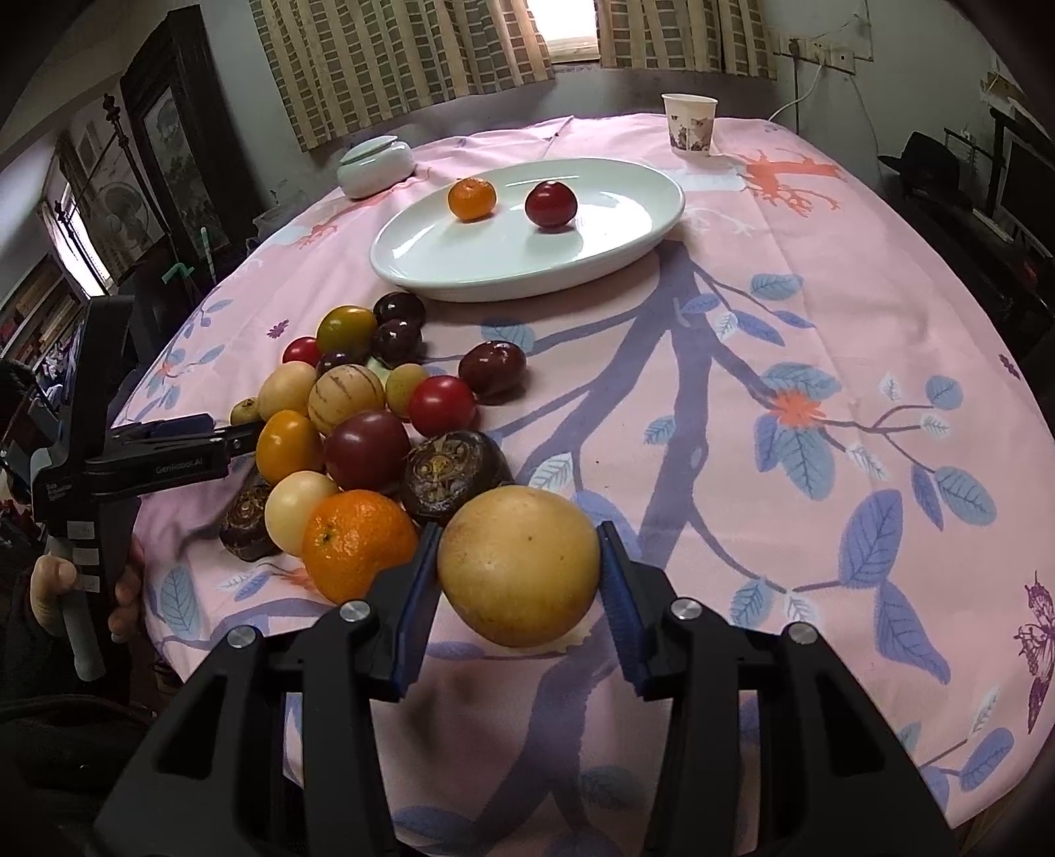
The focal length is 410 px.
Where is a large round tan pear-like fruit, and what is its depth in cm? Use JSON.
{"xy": [518, 565], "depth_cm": 9.4}
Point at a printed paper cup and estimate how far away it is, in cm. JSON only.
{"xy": [690, 124], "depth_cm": 36.1}
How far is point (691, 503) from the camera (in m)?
0.14
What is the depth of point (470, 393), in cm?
18.3
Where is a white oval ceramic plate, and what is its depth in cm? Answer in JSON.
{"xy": [461, 263], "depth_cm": 29.5}
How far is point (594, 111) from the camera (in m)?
0.91
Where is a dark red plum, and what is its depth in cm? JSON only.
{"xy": [550, 206], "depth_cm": 27.3}
